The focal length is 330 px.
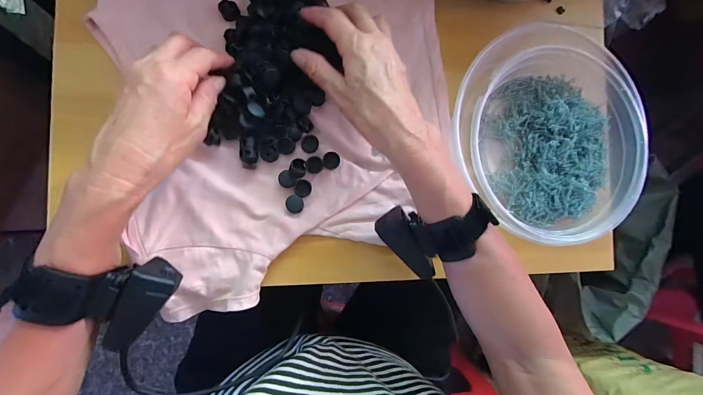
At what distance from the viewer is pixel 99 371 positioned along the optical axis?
75.3 centimetres

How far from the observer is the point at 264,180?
1.070ft

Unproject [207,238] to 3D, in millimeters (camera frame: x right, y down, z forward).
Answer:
(-137, 39, 319)

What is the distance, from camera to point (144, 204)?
30.1 cm

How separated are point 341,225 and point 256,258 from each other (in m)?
0.087

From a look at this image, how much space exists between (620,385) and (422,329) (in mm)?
389

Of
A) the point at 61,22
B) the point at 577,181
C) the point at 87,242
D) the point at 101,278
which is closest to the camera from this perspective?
the point at 87,242

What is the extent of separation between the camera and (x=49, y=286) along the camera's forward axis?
0.215 metres

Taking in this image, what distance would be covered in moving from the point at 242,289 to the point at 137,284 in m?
0.090

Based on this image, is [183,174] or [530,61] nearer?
[183,174]

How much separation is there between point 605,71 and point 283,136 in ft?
1.173

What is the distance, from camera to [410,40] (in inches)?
14.07

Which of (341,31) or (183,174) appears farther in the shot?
(183,174)

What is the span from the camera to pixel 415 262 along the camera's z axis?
0.318 m

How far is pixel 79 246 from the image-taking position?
0.708 ft

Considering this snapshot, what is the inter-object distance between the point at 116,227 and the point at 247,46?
0.635 feet

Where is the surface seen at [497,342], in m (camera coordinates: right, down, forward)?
(0.121, 0.120, 0.277)

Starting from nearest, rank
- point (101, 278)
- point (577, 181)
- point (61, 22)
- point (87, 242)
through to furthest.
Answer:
point (87, 242) → point (101, 278) → point (61, 22) → point (577, 181)

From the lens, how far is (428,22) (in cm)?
36.4

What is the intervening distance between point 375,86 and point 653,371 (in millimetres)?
787

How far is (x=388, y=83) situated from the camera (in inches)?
10.30

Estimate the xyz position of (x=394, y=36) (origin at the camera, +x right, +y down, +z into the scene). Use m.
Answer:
(0.046, -0.172, 0.356)

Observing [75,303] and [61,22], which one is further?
[61,22]
